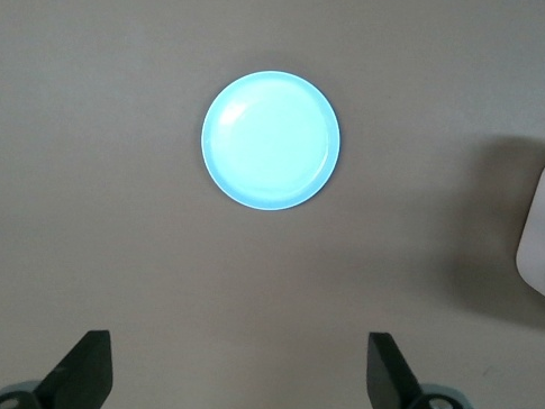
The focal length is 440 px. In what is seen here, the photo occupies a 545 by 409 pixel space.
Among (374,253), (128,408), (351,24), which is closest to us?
(351,24)

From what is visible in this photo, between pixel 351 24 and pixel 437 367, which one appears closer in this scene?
pixel 351 24

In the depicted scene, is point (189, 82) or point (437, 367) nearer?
point (189, 82)

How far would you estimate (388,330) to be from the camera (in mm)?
638

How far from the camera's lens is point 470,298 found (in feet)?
2.06

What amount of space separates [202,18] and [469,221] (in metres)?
0.46

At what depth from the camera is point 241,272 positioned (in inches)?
24.77

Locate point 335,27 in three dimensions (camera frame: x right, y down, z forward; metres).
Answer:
(0.084, -0.238, 0.578)

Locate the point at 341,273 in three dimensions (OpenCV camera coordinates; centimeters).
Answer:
(9.8, 9.8, 62.7)

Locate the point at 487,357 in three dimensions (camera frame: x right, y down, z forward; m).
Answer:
(0.313, 0.223, 0.642)

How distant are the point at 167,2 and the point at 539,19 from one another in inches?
19.59

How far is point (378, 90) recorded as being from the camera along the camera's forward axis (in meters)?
0.59

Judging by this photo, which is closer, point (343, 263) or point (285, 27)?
point (285, 27)

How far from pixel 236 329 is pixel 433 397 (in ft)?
1.82

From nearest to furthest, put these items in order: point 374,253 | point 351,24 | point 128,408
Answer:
1. point 351,24
2. point 374,253
3. point 128,408

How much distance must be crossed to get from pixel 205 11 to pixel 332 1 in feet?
0.56

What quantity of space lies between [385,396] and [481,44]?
0.58 meters

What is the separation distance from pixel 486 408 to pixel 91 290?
608mm

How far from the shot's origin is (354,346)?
0.64m

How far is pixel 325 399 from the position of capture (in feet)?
2.15

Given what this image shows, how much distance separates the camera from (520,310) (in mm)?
631

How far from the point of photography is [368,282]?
62.8 centimetres

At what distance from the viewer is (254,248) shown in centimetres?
62.4
